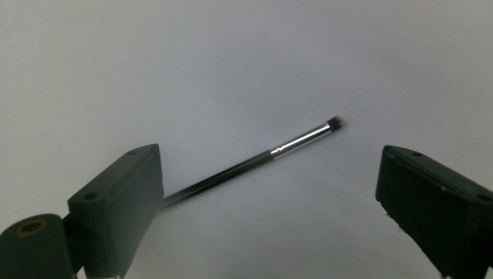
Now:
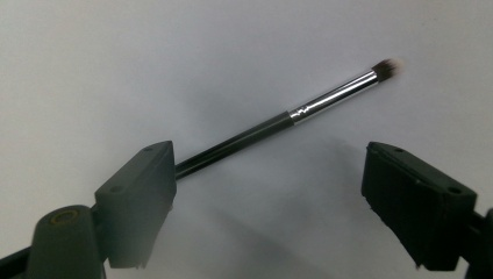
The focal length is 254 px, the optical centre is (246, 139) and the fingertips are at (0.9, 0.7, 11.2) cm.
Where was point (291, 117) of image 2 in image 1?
[271, 154]
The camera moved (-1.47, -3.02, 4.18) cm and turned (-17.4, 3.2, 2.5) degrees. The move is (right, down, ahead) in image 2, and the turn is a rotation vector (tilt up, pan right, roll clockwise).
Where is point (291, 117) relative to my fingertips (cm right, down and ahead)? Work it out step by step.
Match in image 1: (271, 154)
Lens distortion: small
Without the rotation = (271, 154) rotated by (17.4, -3.2, -2.5) degrees = (256, 75)
Disparity in y = 75 - 117 = -42 px
Pixels from centre = 75 - 139 = -64 px
Depth = (focal length × move down - pixels from centre × move ahead) / disparity = (254 × (-3.02) - (-64) × 4.18) / (-42) = (-767.08 - (-267.52)) / (-42) = -499.56 / (-42) = 11.9 cm
Right of the camera = (x - centre x) × depth / focal length = (291 - 246) × 11.9 / 254 = 2.1 cm
Down from the camera = (y - centre y) × depth / focal length = (117 - 139) × 11.9 / 254 = -1.0 cm
From the fingertips = (right, down, depth) - fingertips = (2.1, -1.0, 11.9) - (0.9, 0.7, 11.2) = (1.2, -1.7, 0.7) cm
Would closing now pinch that exact spot? maybe
